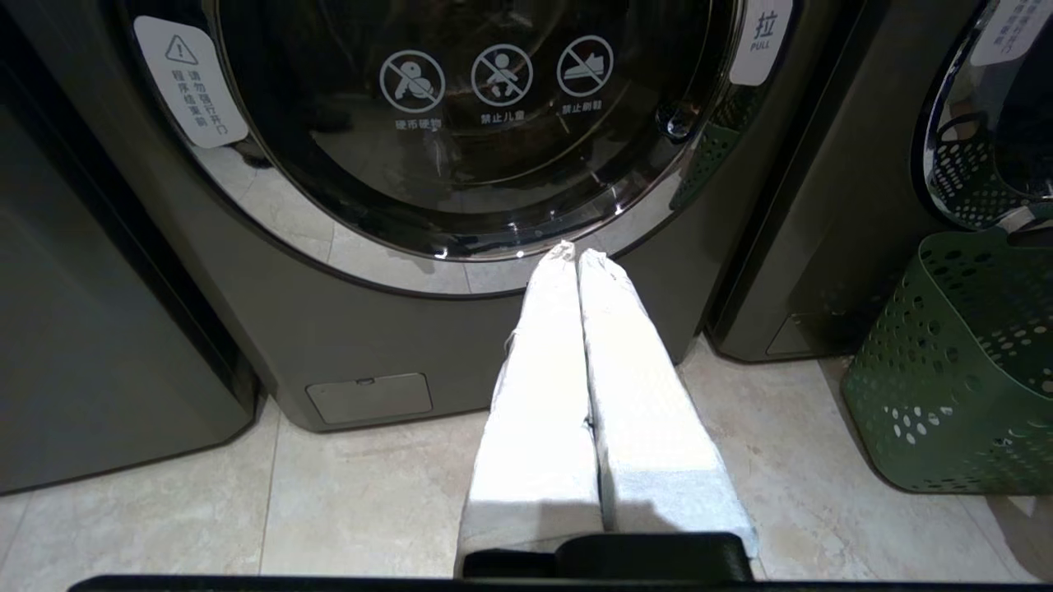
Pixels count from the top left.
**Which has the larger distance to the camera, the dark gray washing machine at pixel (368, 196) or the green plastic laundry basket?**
the green plastic laundry basket

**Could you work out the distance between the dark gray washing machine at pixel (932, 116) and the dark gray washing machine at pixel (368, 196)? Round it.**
59 cm

